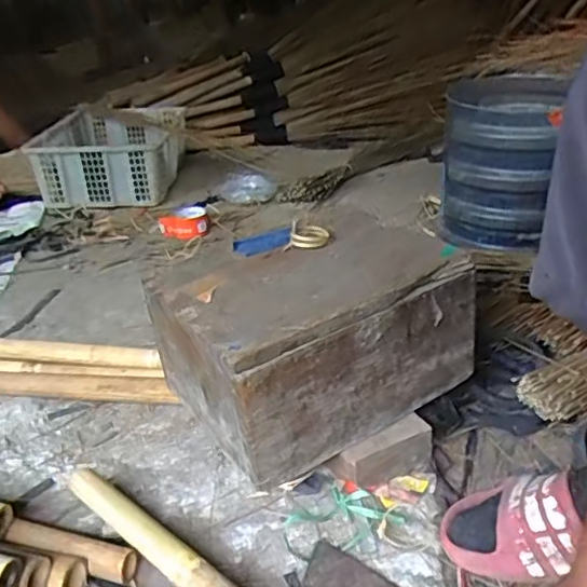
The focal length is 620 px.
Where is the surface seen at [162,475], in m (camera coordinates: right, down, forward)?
(-0.147, 0.204, 0.692)

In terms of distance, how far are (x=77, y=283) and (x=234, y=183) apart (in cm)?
51.2

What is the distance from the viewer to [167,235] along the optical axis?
4.225 ft

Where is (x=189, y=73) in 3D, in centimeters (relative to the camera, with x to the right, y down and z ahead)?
(-36.4, -76.8, 216.3)

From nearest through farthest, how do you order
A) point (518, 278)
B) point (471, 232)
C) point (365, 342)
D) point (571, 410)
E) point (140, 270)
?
point (365, 342) → point (571, 410) → point (518, 278) → point (471, 232) → point (140, 270)

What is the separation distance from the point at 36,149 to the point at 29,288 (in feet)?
1.227

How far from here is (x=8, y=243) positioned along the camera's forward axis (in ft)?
4.099

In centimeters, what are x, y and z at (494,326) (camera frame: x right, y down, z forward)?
(28.1, 4.6, 86.2)

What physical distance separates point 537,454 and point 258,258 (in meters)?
0.389

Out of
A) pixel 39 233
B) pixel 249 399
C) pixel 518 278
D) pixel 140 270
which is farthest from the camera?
pixel 39 233

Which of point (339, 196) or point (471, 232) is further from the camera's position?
point (339, 196)

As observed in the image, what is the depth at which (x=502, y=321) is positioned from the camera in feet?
2.840

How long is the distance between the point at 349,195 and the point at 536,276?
0.911 meters

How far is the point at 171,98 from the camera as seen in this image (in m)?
1.895

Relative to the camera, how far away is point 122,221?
4.537 ft

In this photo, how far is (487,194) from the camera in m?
1.008

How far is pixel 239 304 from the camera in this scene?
61.2 centimetres

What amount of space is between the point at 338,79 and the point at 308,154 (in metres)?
0.350

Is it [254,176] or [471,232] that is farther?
[254,176]

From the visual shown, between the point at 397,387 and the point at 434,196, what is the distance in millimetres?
781

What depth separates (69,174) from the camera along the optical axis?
1354 millimetres

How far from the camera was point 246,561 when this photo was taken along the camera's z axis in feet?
1.956
